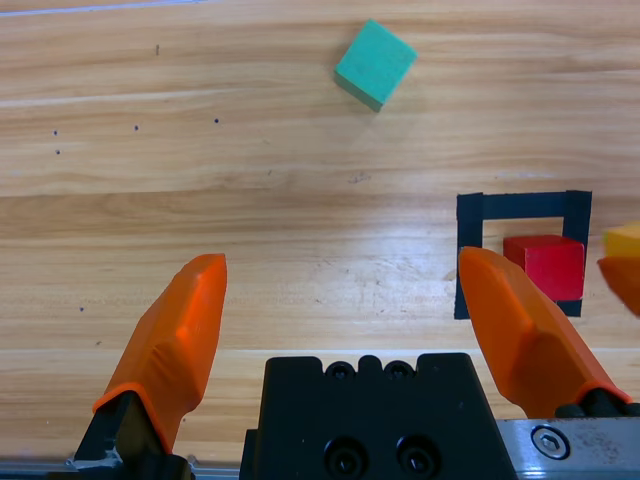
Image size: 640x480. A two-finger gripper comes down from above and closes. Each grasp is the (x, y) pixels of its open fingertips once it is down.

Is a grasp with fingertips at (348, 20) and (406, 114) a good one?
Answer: Yes

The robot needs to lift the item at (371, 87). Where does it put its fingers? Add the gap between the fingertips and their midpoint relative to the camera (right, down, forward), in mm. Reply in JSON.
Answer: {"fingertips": [[338, 48], [408, 98]], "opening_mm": 63, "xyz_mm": [40, -125, 288]}

